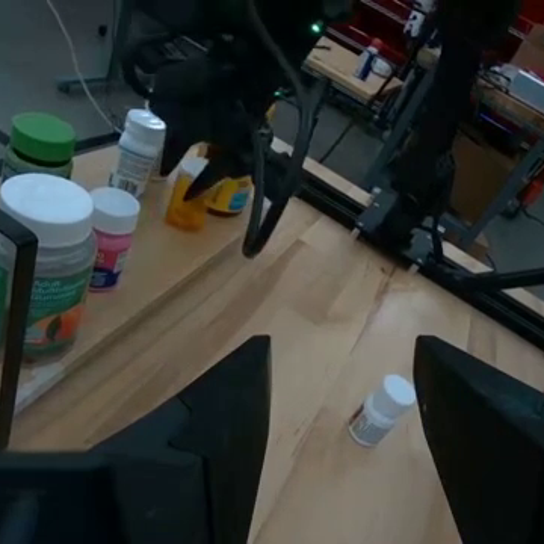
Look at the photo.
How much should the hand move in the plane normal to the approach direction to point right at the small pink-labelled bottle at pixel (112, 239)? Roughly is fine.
6 inches to the left, then 2 inches down
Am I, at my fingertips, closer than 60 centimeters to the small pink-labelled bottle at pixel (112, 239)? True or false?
true
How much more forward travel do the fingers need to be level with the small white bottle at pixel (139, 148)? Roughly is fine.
about 13 inches
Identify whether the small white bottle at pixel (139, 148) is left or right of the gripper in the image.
left
